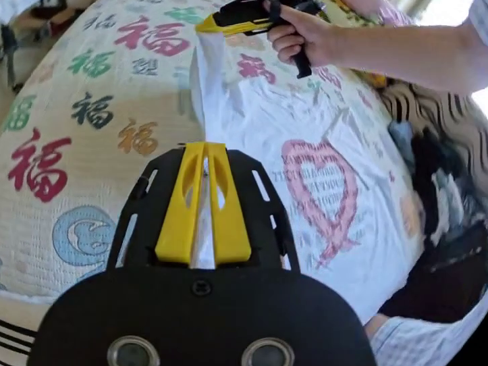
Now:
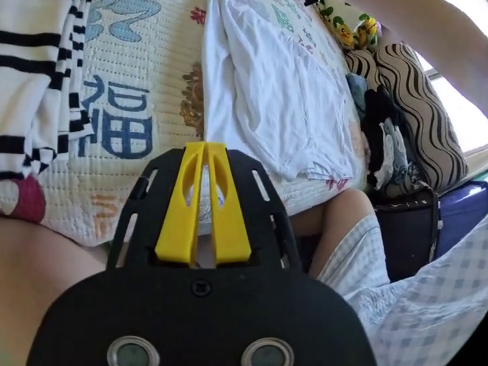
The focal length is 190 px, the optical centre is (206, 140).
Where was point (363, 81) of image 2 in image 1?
[407, 126]
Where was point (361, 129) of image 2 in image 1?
[413, 190]
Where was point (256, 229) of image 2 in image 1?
on the gripper
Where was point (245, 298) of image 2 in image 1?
on the gripper
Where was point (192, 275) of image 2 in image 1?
on the gripper
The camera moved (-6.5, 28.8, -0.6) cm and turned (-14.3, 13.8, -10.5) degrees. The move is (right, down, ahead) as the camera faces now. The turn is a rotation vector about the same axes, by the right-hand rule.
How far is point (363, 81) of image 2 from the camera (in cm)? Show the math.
Same point in image 1: (407, 126)
Lens distortion: too large to triangulate
Depth by eye ~ 93.1 cm
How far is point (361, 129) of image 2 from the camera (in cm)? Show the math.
Same point in image 1: (413, 190)
Lens distortion: too large to triangulate
Depth by eye ~ 85.1 cm
